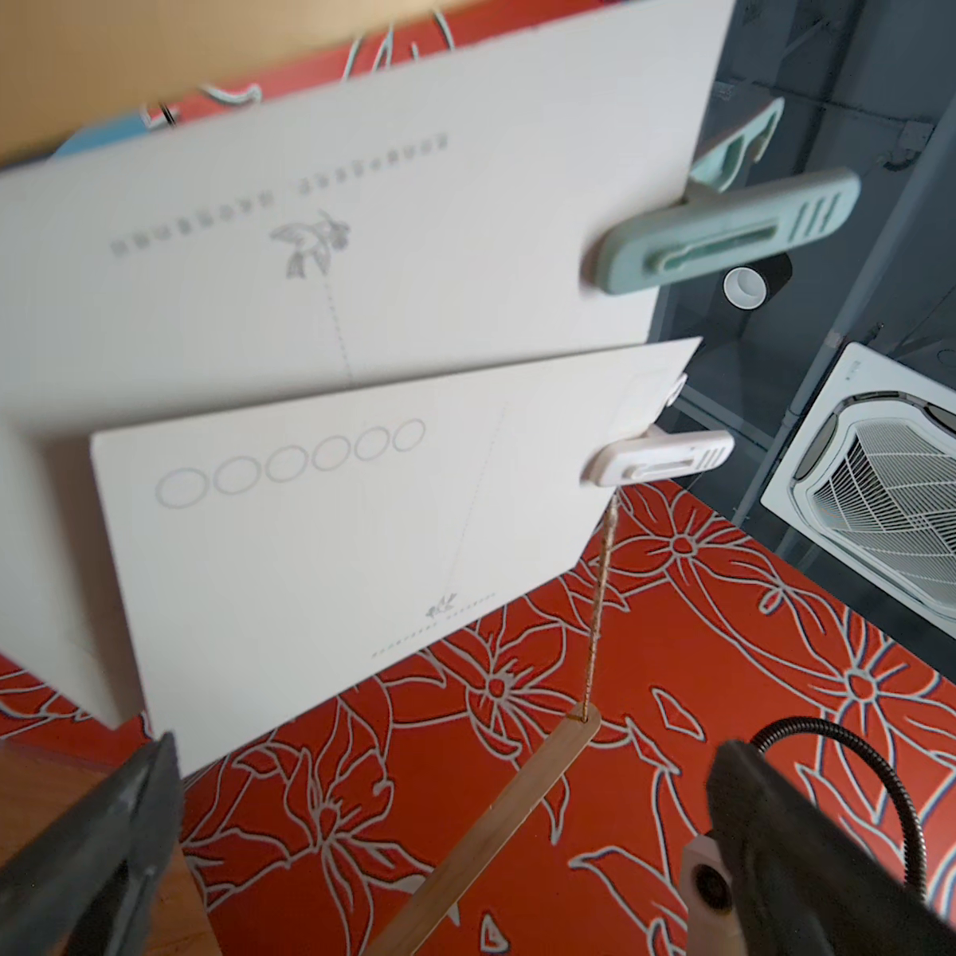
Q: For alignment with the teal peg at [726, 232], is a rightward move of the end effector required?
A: Yes.
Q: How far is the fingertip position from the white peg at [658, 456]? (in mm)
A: 109 millimetres.
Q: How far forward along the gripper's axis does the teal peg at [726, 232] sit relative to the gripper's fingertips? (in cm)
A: 5.2 centimetres.
